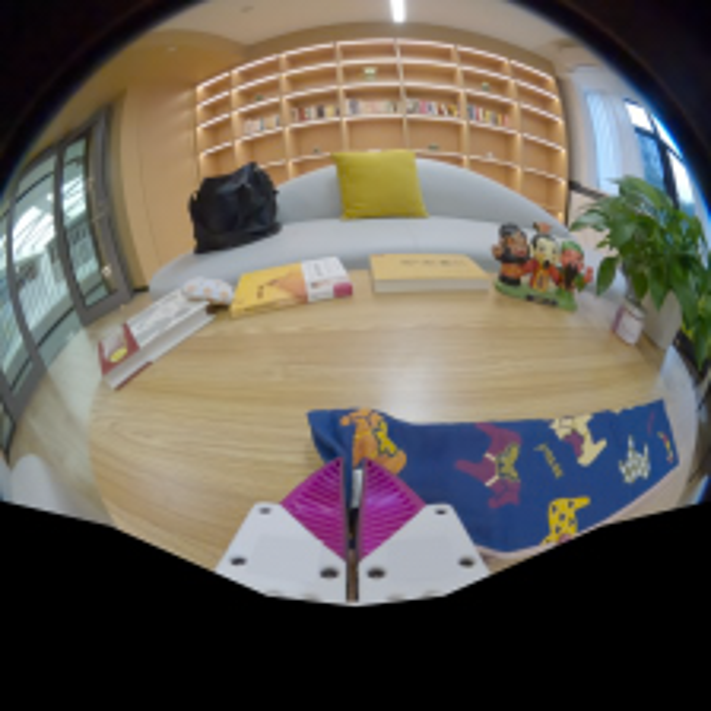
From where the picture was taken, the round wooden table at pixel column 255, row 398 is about 11.0 in away.
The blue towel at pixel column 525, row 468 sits 7.2 in from the camera.
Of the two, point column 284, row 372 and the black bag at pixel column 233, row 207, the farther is the black bag at pixel column 233, row 207.
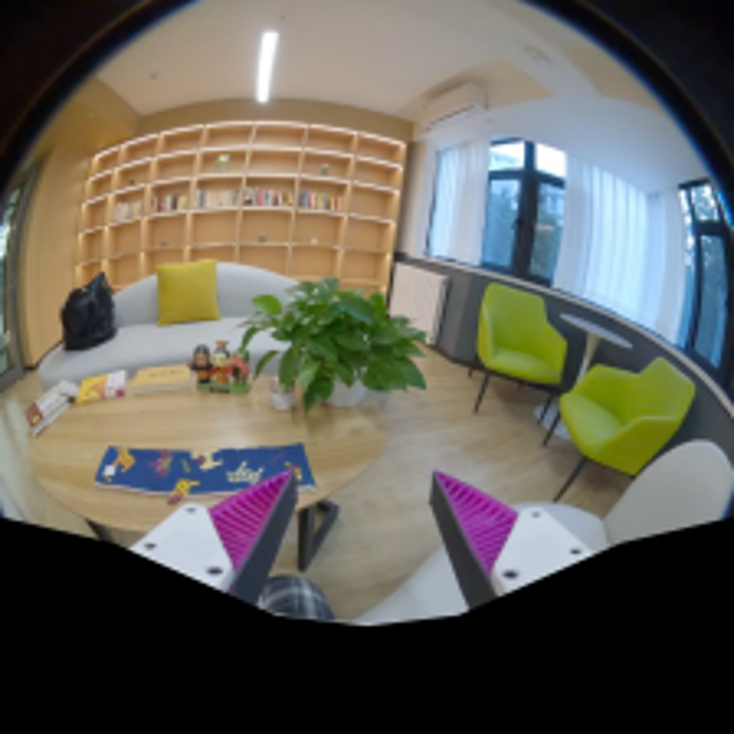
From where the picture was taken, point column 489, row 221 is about 103.4 in away.
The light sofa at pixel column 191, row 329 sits 52.1 in from the camera.
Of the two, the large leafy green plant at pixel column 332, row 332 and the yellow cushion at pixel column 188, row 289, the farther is the yellow cushion.
